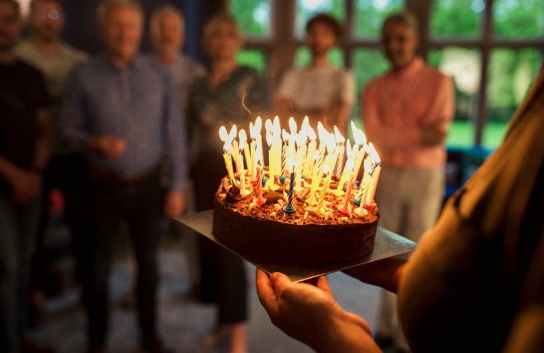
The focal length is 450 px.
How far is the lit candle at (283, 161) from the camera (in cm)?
138.5
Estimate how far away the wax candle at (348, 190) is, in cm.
118.7
